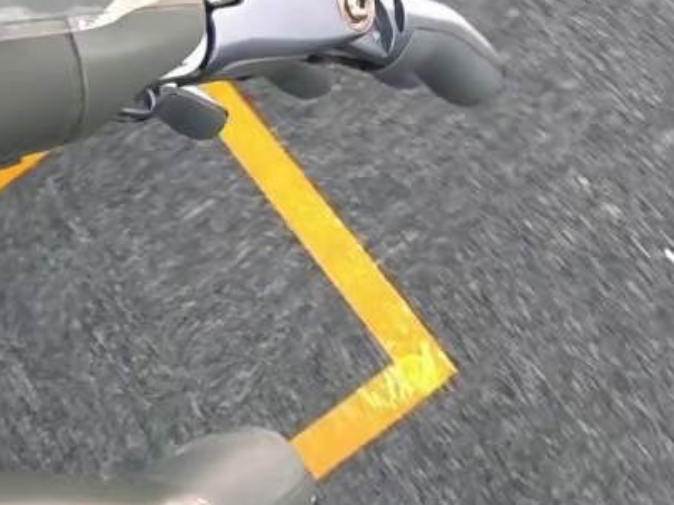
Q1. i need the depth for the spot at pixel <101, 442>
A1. 20.0 inches

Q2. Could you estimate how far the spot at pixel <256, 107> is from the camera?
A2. 21.9 inches

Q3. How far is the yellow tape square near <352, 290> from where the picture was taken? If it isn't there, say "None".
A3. 20.5 inches

